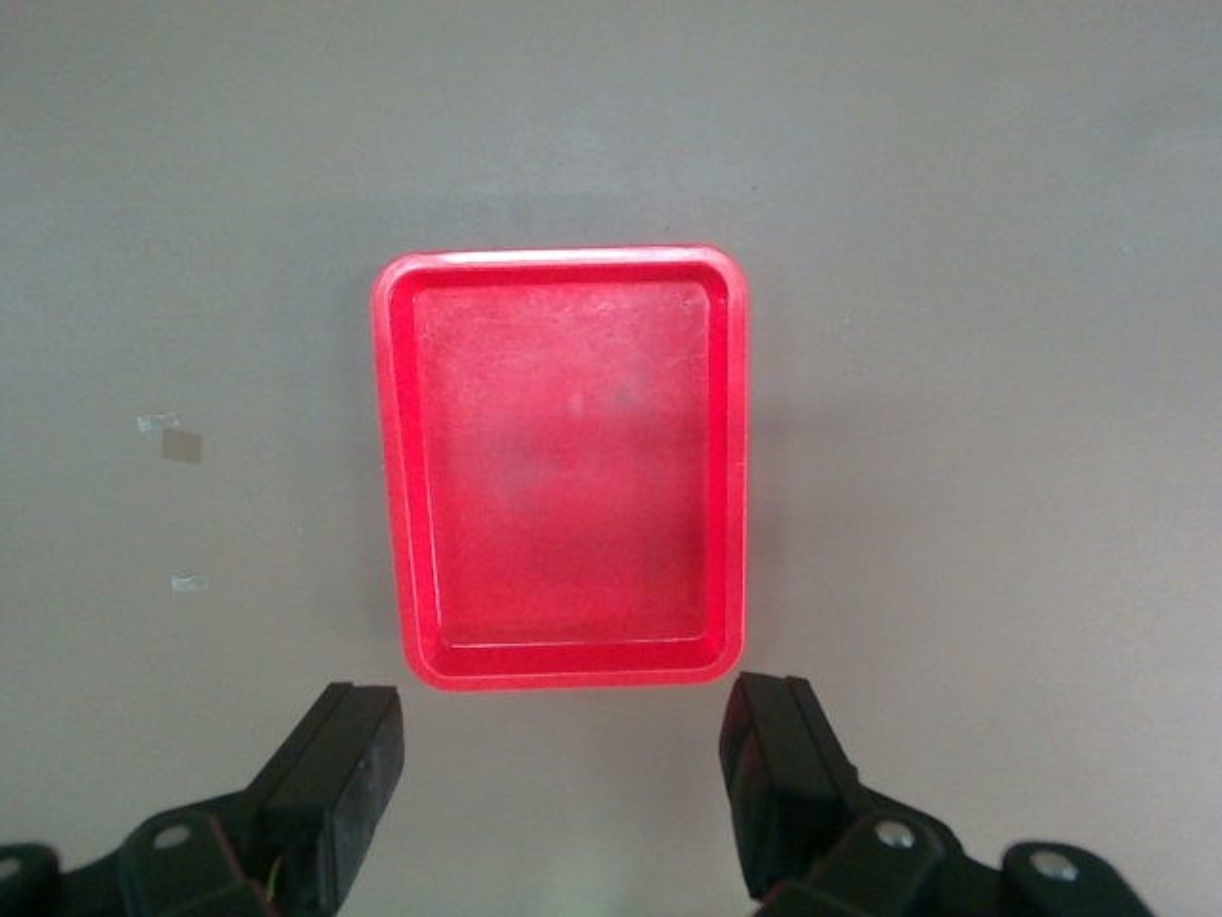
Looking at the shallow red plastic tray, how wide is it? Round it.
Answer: 26 cm
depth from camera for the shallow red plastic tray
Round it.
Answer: 56 cm
